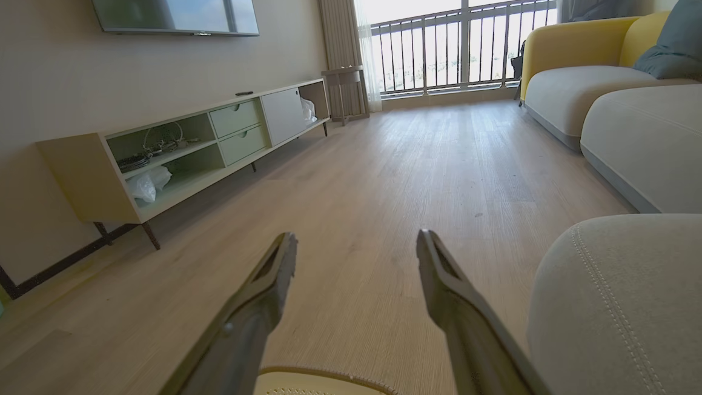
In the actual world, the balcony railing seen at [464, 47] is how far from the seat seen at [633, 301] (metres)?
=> 3.40m
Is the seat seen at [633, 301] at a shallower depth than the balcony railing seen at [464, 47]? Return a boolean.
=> true
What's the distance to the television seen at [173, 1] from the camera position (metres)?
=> 1.52m
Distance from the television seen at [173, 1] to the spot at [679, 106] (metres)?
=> 2.16m
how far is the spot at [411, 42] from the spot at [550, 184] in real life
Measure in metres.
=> 2.54m
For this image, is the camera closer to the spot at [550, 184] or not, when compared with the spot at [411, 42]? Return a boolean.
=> true
